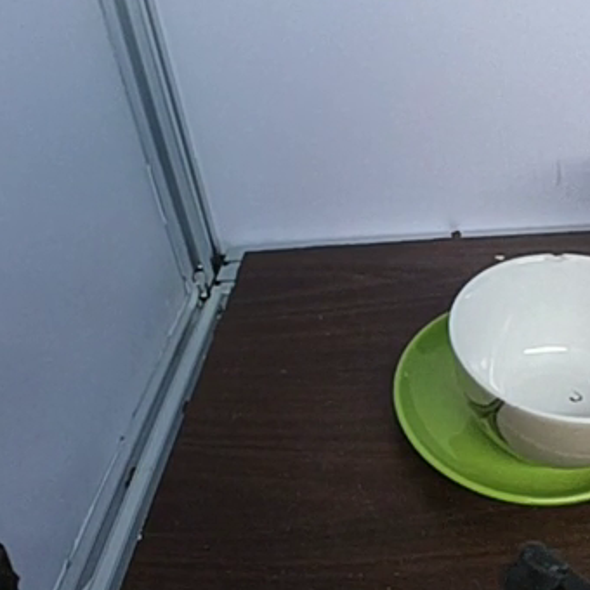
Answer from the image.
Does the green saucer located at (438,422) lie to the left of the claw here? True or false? False
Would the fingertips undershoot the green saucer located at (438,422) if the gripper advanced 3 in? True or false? True
